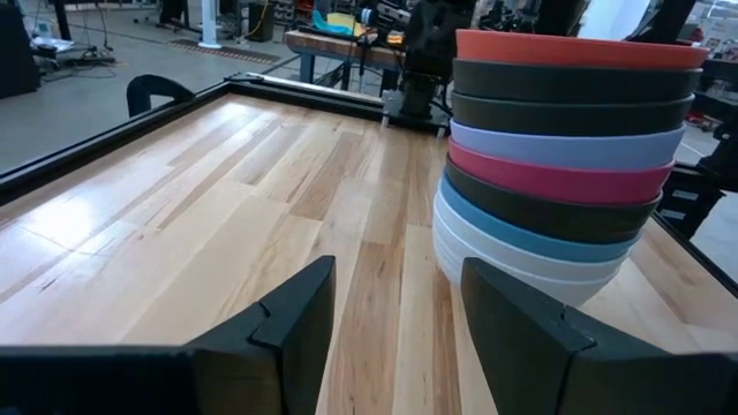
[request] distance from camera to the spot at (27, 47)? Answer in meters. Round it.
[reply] 2.74 meters
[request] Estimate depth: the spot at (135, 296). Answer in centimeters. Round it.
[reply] 27 centimeters
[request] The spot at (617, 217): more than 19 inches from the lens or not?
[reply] No
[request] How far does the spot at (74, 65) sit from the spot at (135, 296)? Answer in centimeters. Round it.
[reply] 434 centimeters
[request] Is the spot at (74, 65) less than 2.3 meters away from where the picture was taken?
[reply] No
